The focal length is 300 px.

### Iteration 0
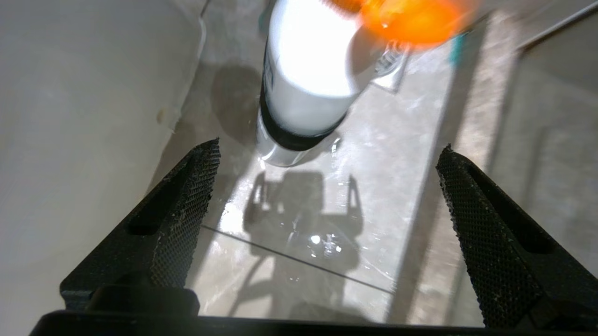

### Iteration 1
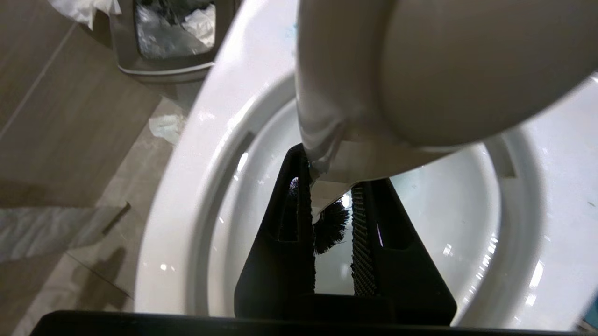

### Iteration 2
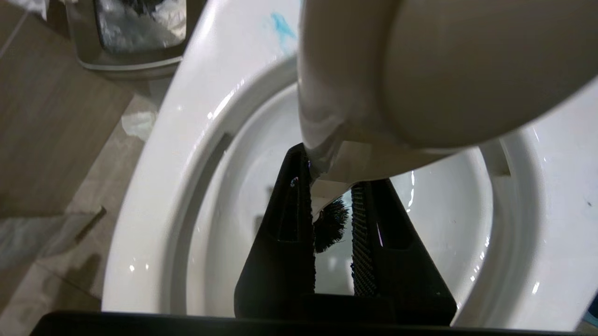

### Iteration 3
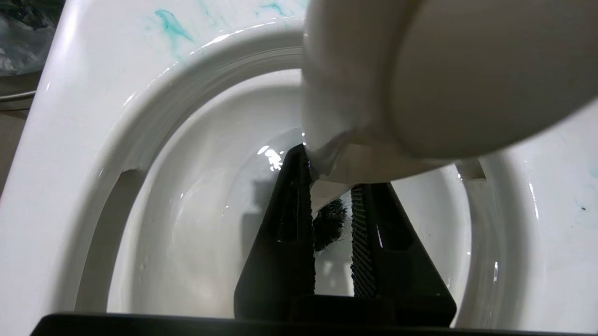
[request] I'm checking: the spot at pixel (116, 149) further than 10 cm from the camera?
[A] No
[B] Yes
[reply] B
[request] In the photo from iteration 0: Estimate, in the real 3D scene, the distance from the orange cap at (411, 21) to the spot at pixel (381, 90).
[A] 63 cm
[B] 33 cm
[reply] B
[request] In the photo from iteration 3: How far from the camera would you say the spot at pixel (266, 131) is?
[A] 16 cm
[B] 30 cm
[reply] B
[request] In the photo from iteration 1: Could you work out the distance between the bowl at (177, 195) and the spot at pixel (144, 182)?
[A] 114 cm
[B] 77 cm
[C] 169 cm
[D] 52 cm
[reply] D
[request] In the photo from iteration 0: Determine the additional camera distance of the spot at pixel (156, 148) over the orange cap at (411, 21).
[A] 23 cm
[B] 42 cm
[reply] A
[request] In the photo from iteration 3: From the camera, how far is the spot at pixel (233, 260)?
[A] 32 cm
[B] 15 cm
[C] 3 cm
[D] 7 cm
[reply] A
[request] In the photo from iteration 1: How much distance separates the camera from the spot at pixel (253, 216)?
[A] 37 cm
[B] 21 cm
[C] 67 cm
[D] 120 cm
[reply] A
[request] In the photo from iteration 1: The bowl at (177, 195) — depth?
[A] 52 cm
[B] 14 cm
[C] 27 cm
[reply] C
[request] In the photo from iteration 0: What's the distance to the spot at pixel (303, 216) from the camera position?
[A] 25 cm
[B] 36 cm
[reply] B
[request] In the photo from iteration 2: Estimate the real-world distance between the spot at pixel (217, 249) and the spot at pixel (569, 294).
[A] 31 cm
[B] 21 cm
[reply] A
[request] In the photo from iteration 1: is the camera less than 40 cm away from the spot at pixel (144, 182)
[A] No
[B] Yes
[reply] A
